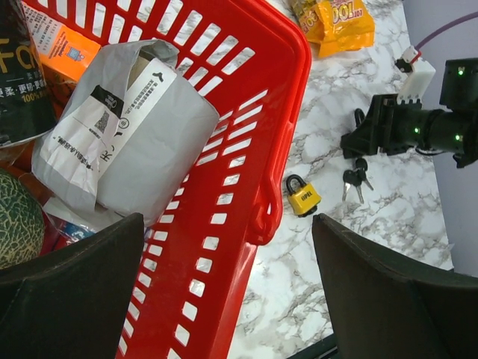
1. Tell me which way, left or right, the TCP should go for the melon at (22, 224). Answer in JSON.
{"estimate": "left"}
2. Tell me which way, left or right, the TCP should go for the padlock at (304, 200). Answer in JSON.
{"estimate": "right"}
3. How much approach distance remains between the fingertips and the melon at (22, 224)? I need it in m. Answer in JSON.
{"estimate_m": 0.03}
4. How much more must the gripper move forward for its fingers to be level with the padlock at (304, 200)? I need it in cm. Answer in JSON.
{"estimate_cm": 20}
